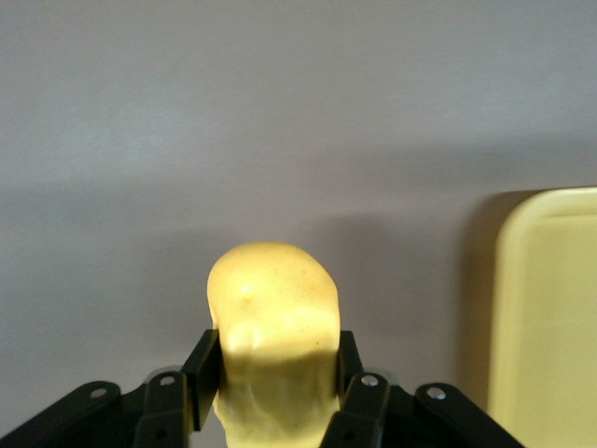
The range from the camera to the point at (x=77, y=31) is 231 mm.
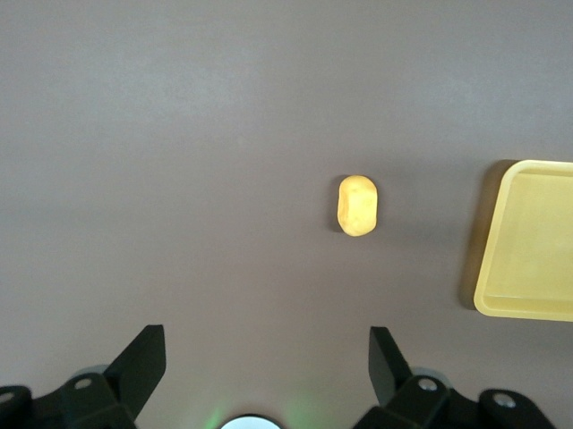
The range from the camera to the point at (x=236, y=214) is 558 mm.
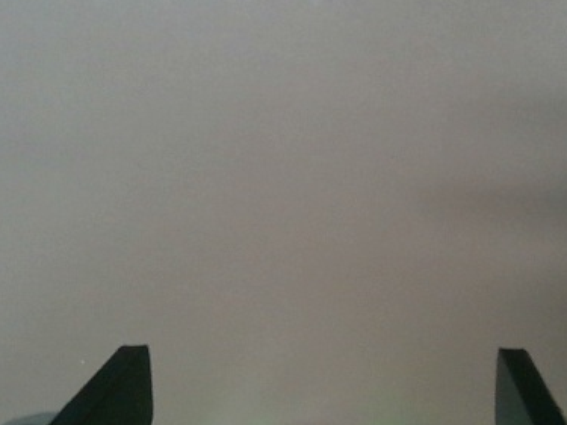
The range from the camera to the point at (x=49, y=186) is 684 mm.
